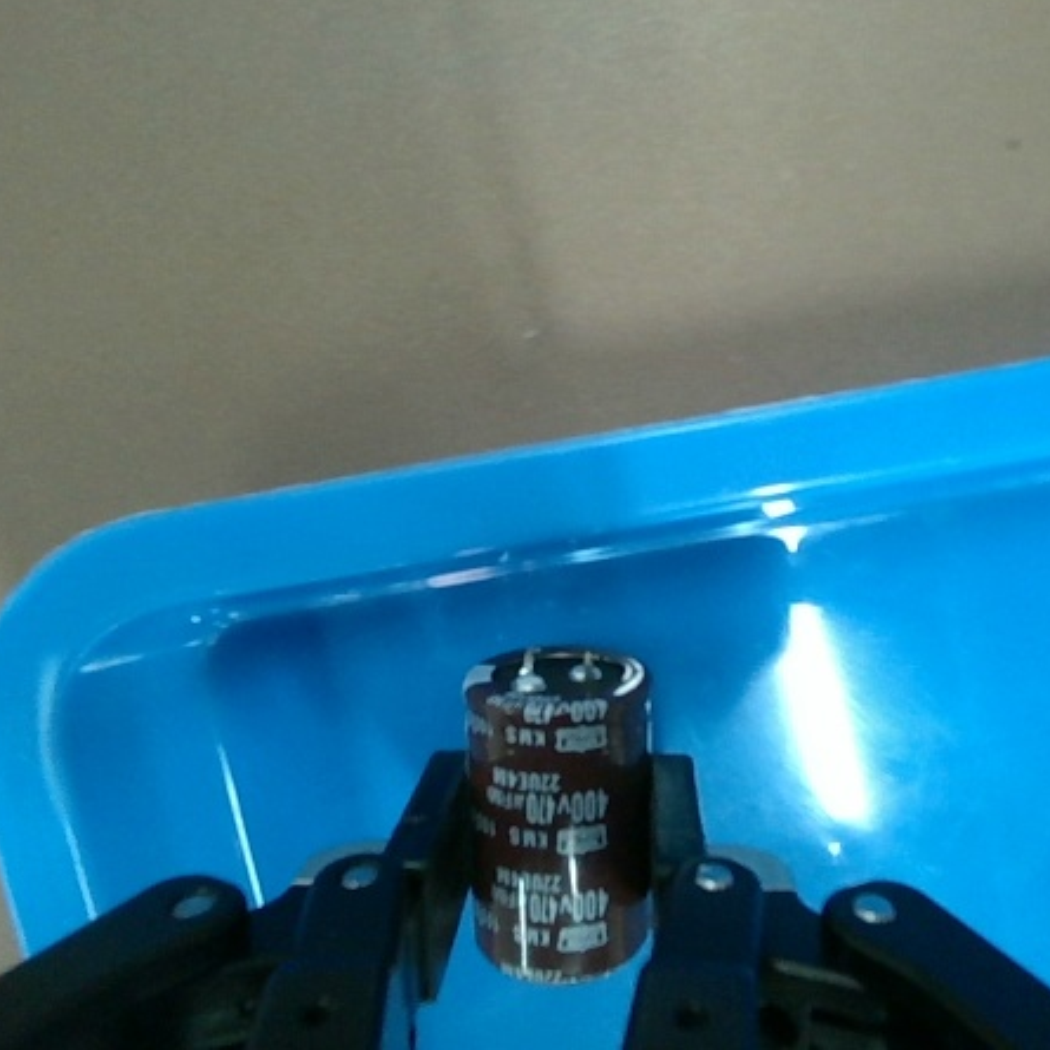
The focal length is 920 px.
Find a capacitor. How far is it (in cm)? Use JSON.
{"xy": [555, 810], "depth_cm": 13.3}
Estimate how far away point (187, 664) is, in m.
0.159
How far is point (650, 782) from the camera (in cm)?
14.5
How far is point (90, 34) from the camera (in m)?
0.153
